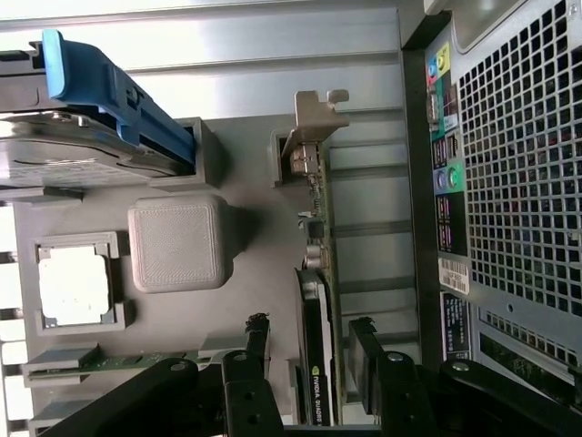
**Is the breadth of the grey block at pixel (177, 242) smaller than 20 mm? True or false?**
False

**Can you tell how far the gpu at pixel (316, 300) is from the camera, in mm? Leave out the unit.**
171

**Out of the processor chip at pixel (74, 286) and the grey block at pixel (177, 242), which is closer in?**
grey block

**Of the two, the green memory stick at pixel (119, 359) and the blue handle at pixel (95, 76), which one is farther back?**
green memory stick

